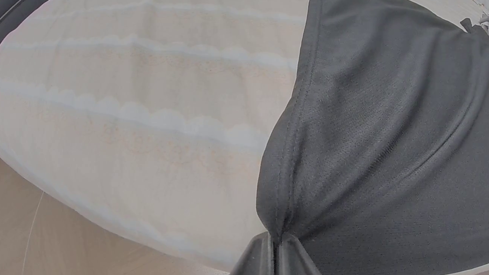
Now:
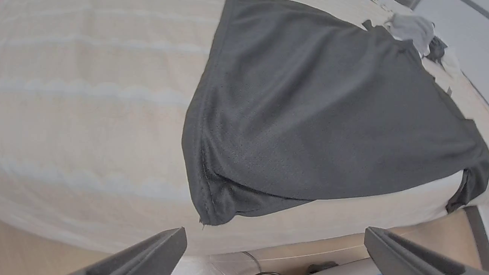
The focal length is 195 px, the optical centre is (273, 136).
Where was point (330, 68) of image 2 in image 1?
[441, 95]
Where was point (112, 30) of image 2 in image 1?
[176, 32]
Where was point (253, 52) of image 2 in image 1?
[353, 69]
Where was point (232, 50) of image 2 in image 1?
[326, 65]
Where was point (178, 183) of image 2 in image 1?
hidden
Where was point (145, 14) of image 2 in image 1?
[215, 10]
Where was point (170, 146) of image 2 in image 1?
[246, 211]
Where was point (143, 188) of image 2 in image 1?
[210, 253]
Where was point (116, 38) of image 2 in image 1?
[181, 43]
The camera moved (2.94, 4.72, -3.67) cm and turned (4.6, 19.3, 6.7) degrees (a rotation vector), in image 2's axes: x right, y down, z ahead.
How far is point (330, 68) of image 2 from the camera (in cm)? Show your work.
In image 1: (441, 95)
Lens distortion: too large to triangulate
Depth by eye ≈ 24.7 cm
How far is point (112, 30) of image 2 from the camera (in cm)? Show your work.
In image 1: (176, 32)
Lens distortion: too large to triangulate
Depth by eye ≈ 17.2 cm
